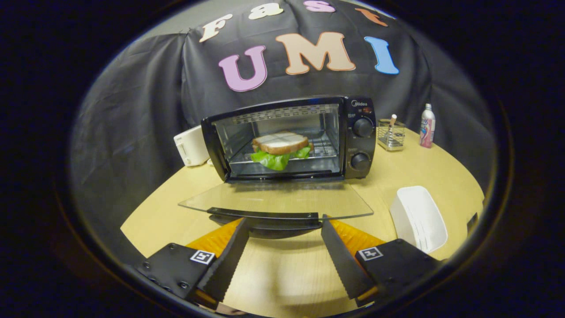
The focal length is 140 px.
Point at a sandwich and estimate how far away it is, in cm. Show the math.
Pixel: (281, 146)
Endpoints: (251, 157), (312, 144)
Size in the image = sqrt((312 - 251)**2 + (157 - 144)**2) = 62 px
Actual size ~ 12.9 cm
Depth = focal length * actual size / size in the image = 140 * 12.9 / 62 = 29.1 cm
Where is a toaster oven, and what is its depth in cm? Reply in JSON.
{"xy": [336, 164], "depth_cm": 29.6}
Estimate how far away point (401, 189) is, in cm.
17.5
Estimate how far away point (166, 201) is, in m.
0.314
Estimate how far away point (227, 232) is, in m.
0.110
